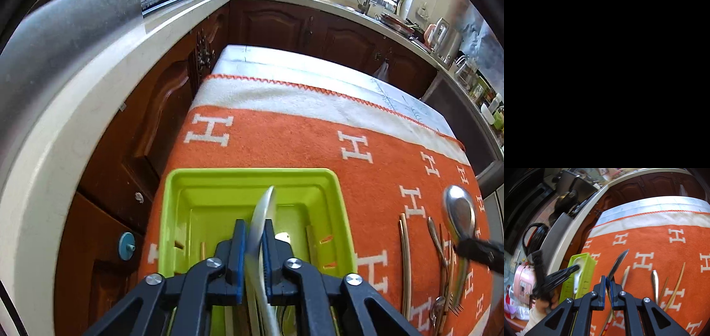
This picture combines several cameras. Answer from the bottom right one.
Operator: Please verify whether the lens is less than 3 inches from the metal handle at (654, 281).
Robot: No
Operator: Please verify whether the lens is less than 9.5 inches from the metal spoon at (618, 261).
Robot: Yes
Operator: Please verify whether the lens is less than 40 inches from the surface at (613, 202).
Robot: Yes
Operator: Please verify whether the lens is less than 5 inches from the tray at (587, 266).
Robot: No
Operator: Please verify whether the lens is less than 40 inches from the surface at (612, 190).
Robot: Yes
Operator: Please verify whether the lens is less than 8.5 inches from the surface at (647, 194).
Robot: No
